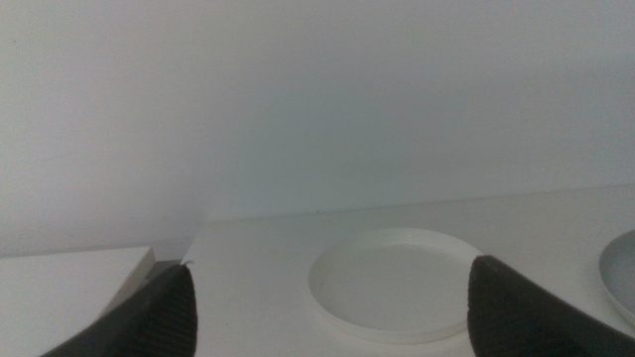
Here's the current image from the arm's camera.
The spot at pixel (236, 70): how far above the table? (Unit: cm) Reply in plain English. Its height is 21.8 cm.
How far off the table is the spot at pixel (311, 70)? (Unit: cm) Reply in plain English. Its height is 20.9 cm.
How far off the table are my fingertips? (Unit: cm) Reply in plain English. The tips are 20.3 cm up.
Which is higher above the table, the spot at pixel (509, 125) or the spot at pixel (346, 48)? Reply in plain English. The spot at pixel (346, 48) is higher.
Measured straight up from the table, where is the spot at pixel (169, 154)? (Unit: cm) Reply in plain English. Its height is 11.3 cm.
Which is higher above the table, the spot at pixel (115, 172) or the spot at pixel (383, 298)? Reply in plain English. The spot at pixel (115, 172) is higher.
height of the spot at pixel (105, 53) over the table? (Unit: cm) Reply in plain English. Its height is 25.5 cm.
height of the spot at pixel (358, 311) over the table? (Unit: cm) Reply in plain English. Its height is 0.0 cm.
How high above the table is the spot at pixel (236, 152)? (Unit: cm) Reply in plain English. It's 10.7 cm up.
